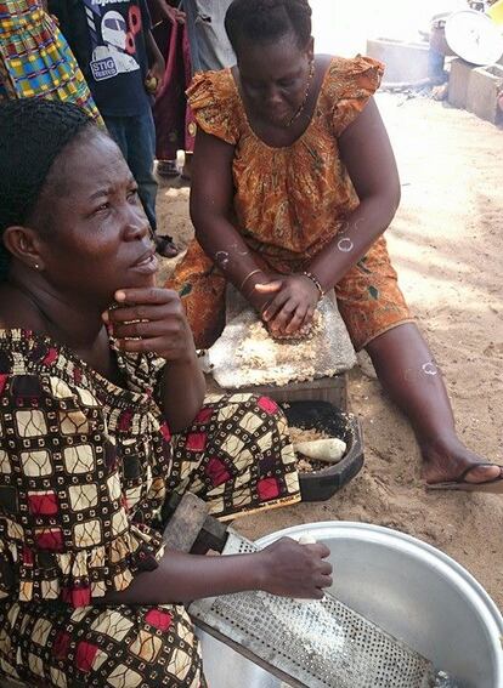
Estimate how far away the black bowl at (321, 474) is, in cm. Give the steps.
Edges: (321, 401), (321, 501)
True span ≈ 29.3 cm
Span in pixels = 501 - 401 = 100 px
Focal length ≈ 720 px
Distance from the camera = focal length × true span / span in pixels = 720 × 29.3 / 100 = 211.0 cm
